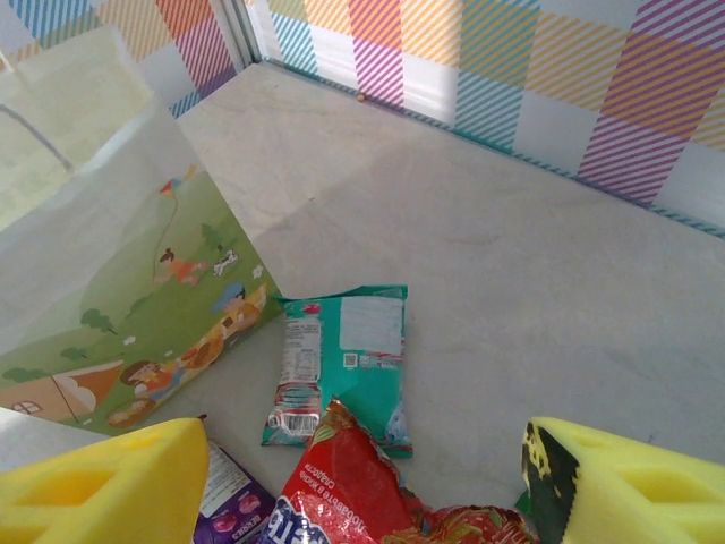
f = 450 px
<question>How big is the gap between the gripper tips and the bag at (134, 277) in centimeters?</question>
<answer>approximately 25.1 centimetres</answer>
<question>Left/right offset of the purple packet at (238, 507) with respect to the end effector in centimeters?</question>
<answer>9.5 centimetres to the left</answer>
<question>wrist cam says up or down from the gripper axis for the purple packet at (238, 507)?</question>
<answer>down</answer>
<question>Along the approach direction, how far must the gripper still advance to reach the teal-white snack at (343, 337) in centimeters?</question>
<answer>approximately 26.8 centimetres</answer>
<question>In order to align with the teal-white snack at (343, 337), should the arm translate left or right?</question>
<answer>left</answer>
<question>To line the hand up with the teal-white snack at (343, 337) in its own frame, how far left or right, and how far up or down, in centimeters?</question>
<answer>1.5 centimetres to the left, 15.7 centimetres down</answer>
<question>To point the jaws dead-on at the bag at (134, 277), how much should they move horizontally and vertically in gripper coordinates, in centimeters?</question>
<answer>15.0 centimetres to the left, 5.9 centimetres down</answer>
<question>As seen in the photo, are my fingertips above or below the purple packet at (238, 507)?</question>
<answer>above</answer>
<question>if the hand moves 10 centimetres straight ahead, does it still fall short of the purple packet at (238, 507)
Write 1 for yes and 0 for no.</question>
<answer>1</answer>
